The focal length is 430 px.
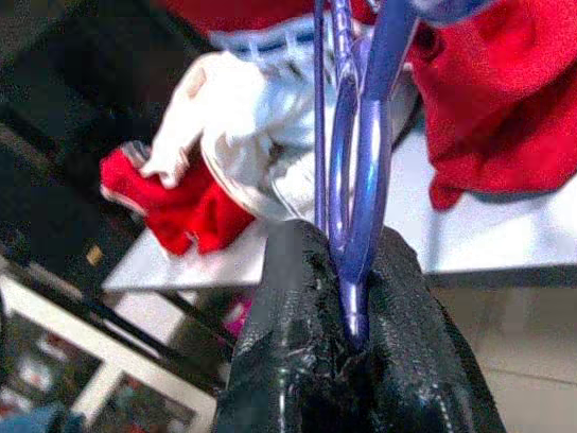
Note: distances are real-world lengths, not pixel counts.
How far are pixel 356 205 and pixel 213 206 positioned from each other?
17.74 inches

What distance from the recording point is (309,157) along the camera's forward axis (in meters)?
0.357

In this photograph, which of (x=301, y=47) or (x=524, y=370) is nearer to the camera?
(x=301, y=47)

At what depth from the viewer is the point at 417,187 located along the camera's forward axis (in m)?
0.279

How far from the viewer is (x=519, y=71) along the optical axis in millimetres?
219

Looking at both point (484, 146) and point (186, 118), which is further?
point (186, 118)

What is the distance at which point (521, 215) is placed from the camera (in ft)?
0.660

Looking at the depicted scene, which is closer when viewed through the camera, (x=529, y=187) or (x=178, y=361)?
(x=529, y=187)

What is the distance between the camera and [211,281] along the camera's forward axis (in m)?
0.468

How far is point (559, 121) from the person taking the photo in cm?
21.1

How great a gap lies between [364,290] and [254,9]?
0.765 ft

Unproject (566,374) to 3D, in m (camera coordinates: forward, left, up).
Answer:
(0.788, -0.523, -0.295)

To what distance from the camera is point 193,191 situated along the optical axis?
567 millimetres

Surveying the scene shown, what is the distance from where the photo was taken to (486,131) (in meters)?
0.226

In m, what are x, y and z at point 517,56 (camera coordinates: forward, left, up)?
(0.230, -0.129, 0.090)

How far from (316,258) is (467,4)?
44 mm

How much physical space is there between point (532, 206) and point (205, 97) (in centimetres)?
45.5
